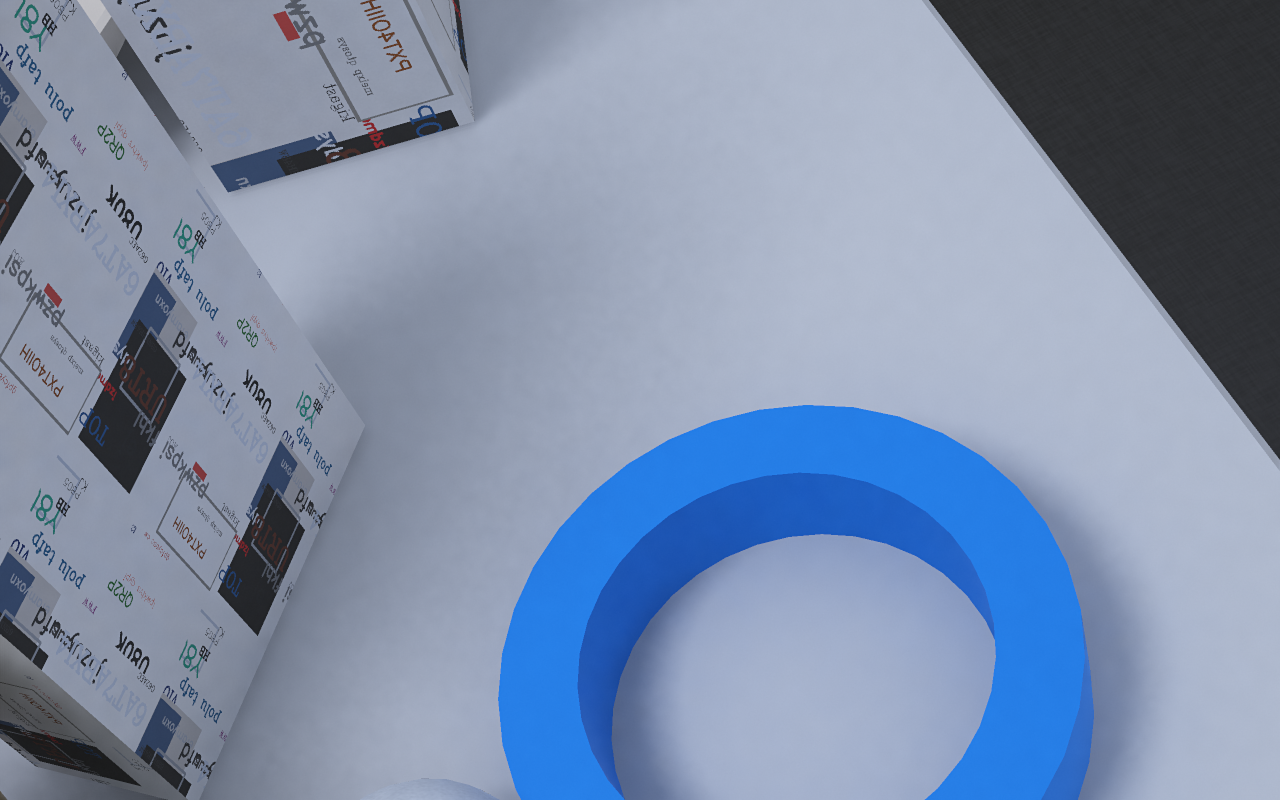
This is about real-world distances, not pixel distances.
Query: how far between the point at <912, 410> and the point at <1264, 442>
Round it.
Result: A string stretched from the point at <912, 410> to the point at <1264, 442> would measure 3 in.
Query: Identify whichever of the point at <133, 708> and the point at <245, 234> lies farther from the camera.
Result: For the point at <133, 708> versus the point at <245, 234>, the deeper object is the point at <245, 234>.
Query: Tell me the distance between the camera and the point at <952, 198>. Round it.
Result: Seen from the camera, the point at <952, 198> lies at a depth of 17 in.
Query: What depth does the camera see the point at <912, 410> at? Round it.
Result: The depth of the point at <912, 410> is 16 in.
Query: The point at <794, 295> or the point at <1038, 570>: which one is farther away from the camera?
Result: Comparing the point at <1038, 570> and the point at <794, 295>, the more distant object is the point at <794, 295>.
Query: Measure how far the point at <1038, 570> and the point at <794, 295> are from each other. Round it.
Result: The 3D distance between the point at <1038, 570> and the point at <794, 295> comes to 4 in.
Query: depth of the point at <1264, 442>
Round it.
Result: The picture puts the point at <1264, 442> at a depth of 15 in.
